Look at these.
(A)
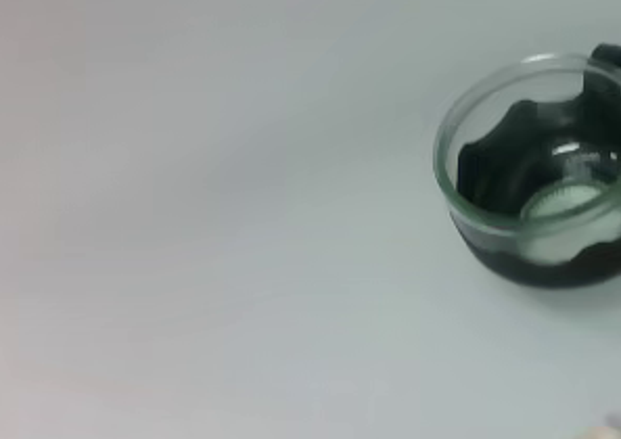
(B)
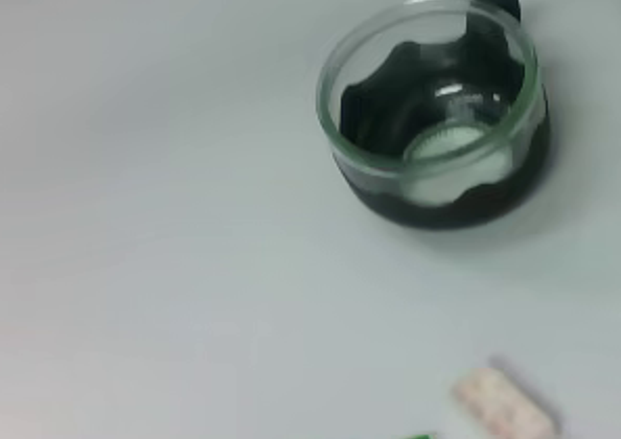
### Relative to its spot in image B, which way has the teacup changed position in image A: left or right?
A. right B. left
A.

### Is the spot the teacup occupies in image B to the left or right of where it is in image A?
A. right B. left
B.

